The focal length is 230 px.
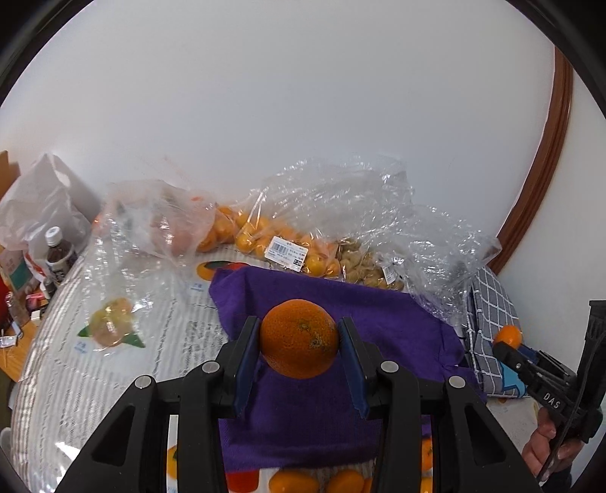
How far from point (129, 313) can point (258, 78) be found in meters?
0.373

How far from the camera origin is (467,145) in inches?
14.19

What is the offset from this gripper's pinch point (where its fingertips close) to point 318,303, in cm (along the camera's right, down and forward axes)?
(2.6, 1.9, 17.5)

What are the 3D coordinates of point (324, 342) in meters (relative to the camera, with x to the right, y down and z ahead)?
(0.011, 0.036, 0.100)

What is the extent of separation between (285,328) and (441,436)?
0.079 m

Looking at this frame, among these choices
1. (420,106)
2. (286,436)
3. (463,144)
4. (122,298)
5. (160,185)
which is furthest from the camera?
(463,144)

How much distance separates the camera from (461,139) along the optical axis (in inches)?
13.88

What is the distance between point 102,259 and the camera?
19.0 cm

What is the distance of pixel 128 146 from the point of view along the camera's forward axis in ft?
0.988

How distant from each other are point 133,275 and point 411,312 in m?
0.387

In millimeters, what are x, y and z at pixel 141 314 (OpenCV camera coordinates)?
(-179, 59, 217)

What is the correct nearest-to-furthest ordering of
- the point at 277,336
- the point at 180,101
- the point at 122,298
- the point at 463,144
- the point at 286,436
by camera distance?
the point at 277,336 < the point at 286,436 < the point at 122,298 < the point at 180,101 < the point at 463,144

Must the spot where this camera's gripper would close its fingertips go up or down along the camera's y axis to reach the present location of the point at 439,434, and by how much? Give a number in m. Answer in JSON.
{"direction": "down", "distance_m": 0.020}

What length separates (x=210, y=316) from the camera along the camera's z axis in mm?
252

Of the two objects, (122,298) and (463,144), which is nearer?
(122,298)

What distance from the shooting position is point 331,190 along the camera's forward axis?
363 millimetres

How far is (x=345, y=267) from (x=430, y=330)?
17.7cm

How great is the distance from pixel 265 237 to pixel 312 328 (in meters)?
0.262

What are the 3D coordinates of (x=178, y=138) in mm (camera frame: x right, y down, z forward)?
(-205, -211, 315)

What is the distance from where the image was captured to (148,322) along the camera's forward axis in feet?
0.702

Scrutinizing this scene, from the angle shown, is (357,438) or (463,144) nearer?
(357,438)

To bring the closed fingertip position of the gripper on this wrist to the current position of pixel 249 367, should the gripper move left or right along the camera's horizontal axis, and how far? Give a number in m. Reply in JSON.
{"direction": "left", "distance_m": 0.019}

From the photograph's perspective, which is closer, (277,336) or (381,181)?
(277,336)

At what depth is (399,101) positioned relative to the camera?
31.0 cm

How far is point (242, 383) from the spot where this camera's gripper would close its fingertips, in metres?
0.063

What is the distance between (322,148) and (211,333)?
330mm

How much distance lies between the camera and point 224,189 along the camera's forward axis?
377 millimetres
